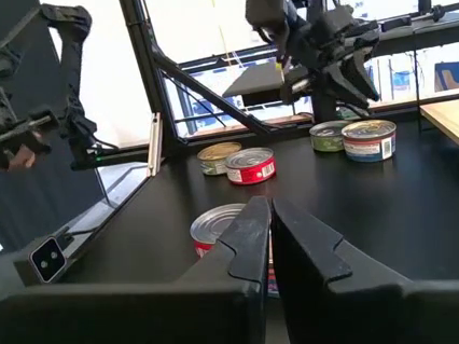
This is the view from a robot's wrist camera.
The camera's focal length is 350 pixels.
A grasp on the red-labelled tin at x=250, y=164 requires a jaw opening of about 77 mm.
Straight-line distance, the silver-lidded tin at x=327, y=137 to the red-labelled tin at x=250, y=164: 152 mm.
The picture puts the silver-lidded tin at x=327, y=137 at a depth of 618 mm.
